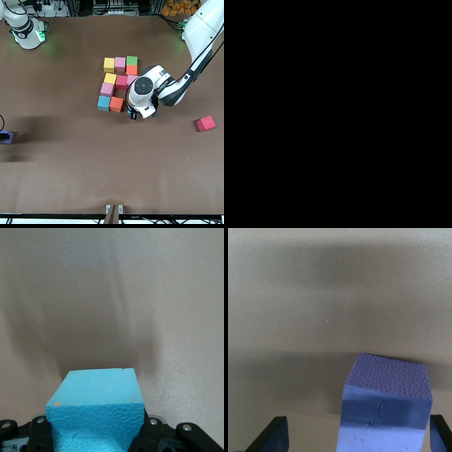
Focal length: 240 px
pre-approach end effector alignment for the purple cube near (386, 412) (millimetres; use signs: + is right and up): (18, 4)
